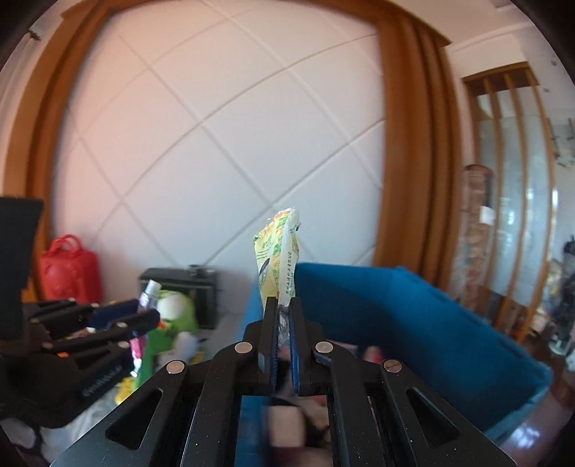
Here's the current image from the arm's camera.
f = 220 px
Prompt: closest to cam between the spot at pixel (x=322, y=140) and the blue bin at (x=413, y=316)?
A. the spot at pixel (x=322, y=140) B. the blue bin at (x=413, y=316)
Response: B. the blue bin at (x=413, y=316)

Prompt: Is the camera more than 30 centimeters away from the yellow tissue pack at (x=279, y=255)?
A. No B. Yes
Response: A. No

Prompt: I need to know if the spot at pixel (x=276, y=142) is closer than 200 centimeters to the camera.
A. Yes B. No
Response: A. Yes

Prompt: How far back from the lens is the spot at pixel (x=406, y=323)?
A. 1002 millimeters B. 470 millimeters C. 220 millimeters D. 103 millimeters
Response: B. 470 millimeters

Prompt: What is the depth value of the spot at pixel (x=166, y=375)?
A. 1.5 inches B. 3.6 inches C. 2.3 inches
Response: C. 2.3 inches

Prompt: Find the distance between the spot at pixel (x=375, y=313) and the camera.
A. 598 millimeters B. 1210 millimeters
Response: A. 598 millimeters

